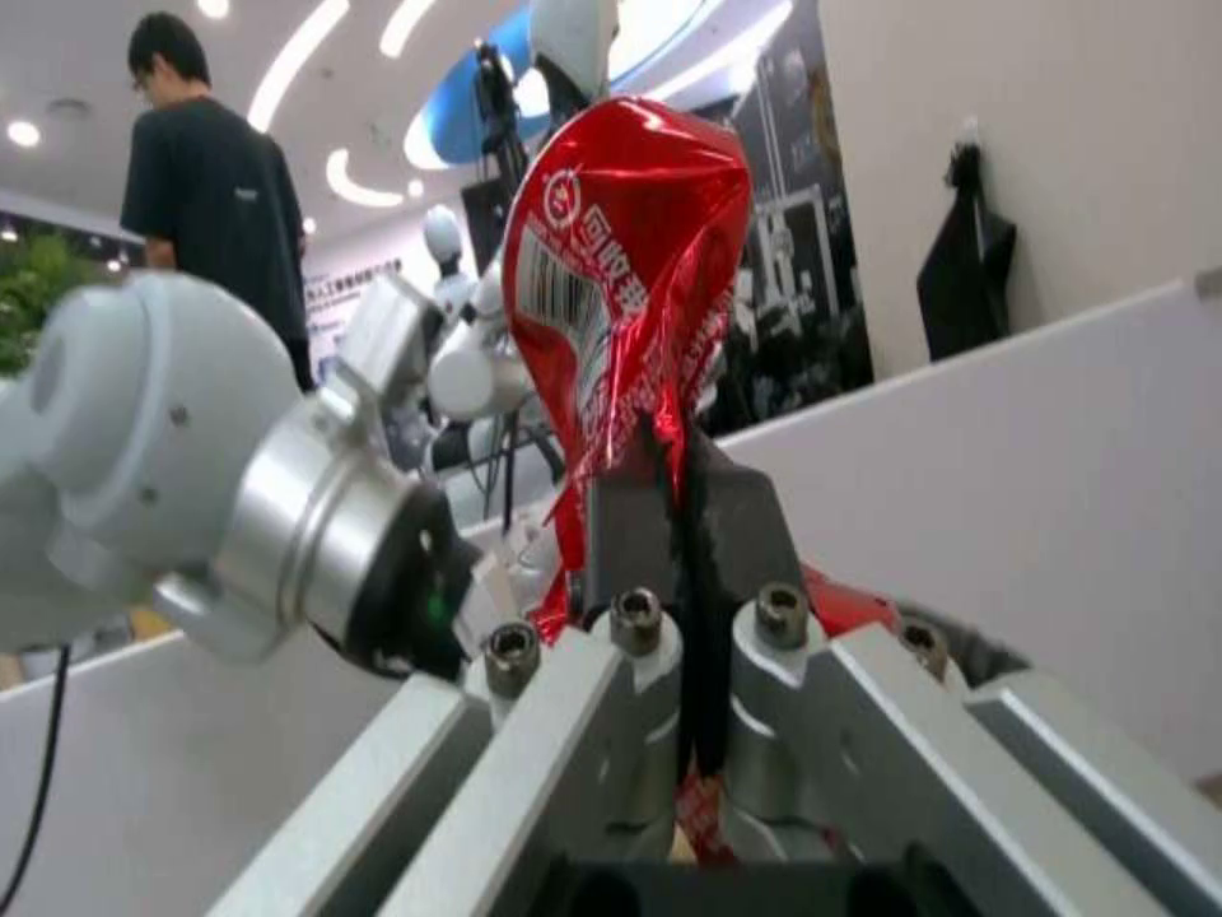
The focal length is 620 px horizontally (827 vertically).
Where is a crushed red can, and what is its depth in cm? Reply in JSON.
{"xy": [625, 233], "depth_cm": 13.4}
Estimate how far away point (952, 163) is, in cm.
120.6
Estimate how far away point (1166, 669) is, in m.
0.645
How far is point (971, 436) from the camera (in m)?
0.613
